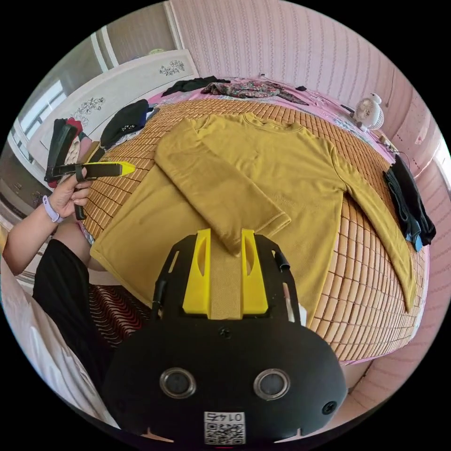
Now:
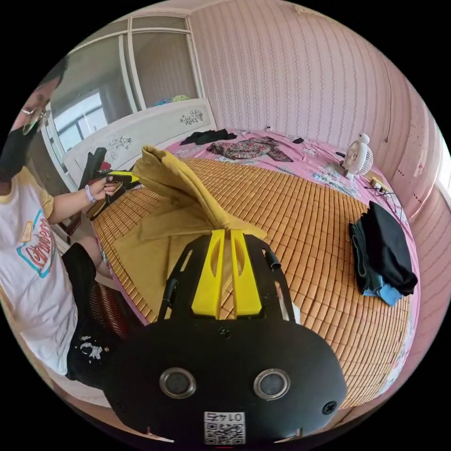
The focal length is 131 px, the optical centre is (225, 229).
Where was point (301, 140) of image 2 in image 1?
[304, 88]
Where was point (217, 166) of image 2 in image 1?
[226, 103]
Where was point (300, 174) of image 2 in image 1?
[323, 117]
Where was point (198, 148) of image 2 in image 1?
[187, 94]
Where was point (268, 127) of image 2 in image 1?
[262, 74]
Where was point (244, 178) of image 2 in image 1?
[270, 113]
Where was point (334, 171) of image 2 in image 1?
[348, 121]
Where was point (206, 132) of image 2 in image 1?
[192, 80]
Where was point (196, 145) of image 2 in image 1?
[183, 93]
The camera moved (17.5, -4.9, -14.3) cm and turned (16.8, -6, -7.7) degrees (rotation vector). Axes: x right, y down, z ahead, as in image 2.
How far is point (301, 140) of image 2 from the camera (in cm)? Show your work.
Match in image 1: (304, 88)
Lens distortion: too large to triangulate
Estimated depth ≈ 96.9 cm
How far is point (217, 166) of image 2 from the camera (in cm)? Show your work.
Match in image 1: (226, 103)
Lens distortion: too large to triangulate
Estimated depth ≈ 73.0 cm
